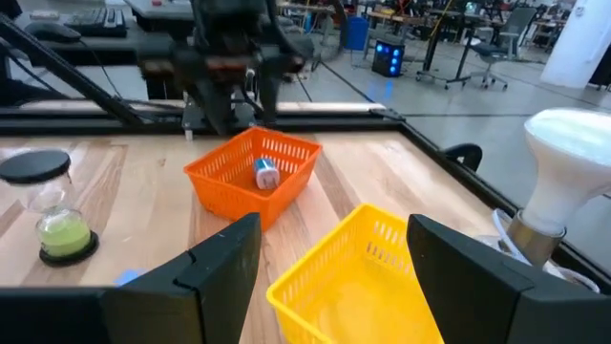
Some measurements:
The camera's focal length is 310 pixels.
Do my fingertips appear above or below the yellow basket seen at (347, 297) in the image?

In the image, the fingertips are above the yellow basket seen at (347, 297).

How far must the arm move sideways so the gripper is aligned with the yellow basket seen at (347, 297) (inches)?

Roughly 1.1 inches to the right for the yellow basket seen at (347, 297).

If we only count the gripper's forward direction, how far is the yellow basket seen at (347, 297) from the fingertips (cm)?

I'd say 12.9 centimeters.

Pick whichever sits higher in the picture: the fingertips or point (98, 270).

In the picture, the fingertips appear higher than point (98, 270).

